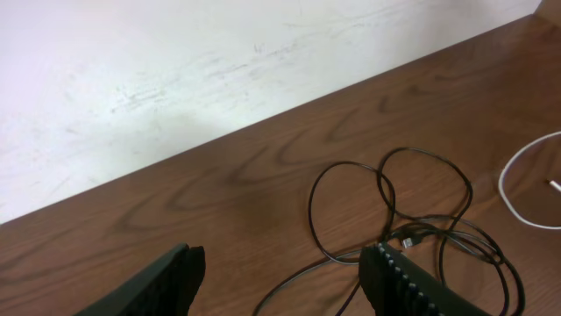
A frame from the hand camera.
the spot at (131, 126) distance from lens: 0.461 m
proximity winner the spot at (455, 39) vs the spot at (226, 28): The spot at (226, 28)
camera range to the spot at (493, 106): 0.572 m
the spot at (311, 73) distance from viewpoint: 0.550 m
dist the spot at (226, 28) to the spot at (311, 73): 0.197 m
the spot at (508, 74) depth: 0.622 m
